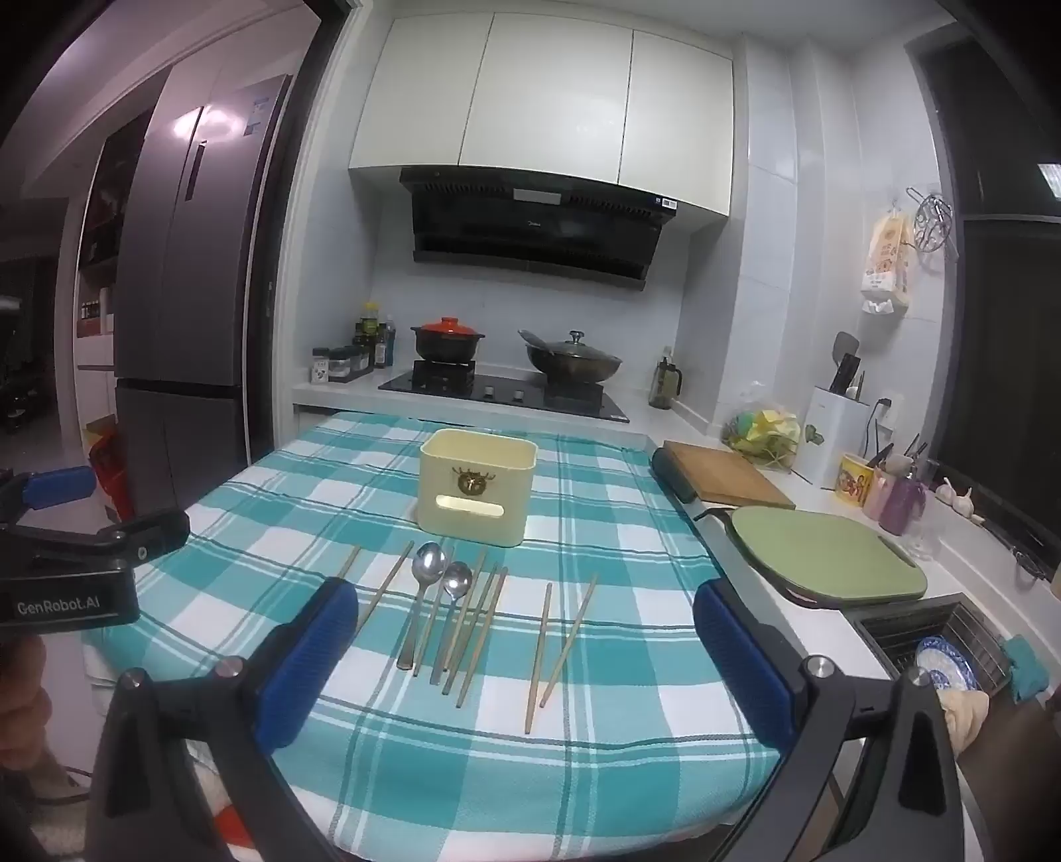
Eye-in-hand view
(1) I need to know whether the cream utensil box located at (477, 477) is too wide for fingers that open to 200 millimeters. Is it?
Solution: No
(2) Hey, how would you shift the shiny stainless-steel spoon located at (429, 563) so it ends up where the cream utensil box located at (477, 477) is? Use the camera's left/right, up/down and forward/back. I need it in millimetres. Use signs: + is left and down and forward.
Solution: (-54, -105, 56)
